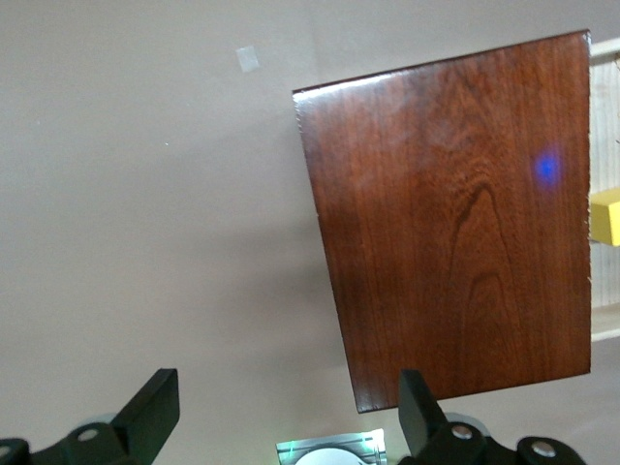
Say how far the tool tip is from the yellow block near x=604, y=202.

429 mm

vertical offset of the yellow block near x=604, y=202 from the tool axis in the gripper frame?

78 mm up

